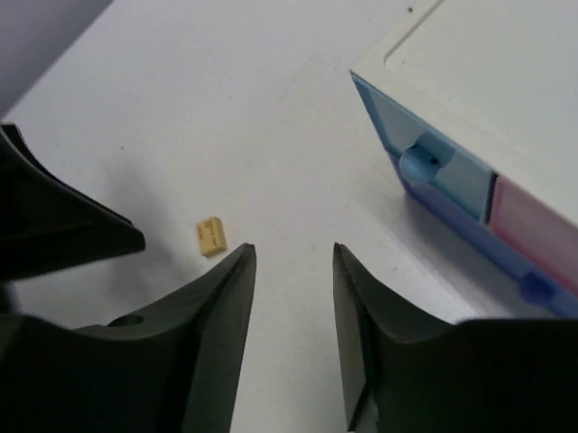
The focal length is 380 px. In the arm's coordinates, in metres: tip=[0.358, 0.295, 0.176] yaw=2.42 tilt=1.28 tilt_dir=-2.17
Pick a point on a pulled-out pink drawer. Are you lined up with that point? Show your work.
Pulled-out pink drawer: pixel (573, 259)
Spot straight below the gripper: (380, 304)
Gap right in the picture: about 0.102 m
Gap up in the picture: about -0.004 m
Picture right, in the arm's axes = (cos(yaw), sin(yaw)) = (cos(2.42), sin(2.42)) = (-0.751, 0.661)
Picture up, in the arm's axes = (-sin(yaw), cos(yaw)) = (-0.661, -0.751)
Move = gap right * picture right + gap up * picture up = 0.102 * (-0.751, 0.661) + (-0.004) * (-0.661, -0.751) = (-0.074, 0.070) m
Target = tip + move = (0.358, 0.295) + (-0.074, 0.070) = (0.284, 0.365) m
Length of the move = sqrt((-0.074)^2 + 0.070^2) = 0.102 m
Lined up (within 0.02 m)? 0.102 >= 0.02, so no
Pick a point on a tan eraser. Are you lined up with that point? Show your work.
Tan eraser: pixel (211, 237)
Spot straight below the gripper: (380, 304)
Gap right in the picture: about -0.149 m
Gap up in the picture: about 0.065 m
Picture right, in the arm's axes = (cos(yaw), sin(yaw)) = (cos(2.42), sin(2.42)) = (-0.751, 0.661)
Picture up, in the arm's axes = (-sin(yaw), cos(yaw)) = (-0.661, -0.751)
Move = gap right * picture right + gap up * picture up = -0.149 * (-0.751, 0.661) + 0.065 * (-0.661, -0.751) = (0.069, -0.147) m
Target = tip + move = (0.358, 0.295) + (0.069, -0.147) = (0.427, 0.148) m
Length of the move = sqrt(0.069^2 + (-0.147)^2) = 0.162 m
Lined up (within 0.02 m)? 0.162 >= 0.02, so no
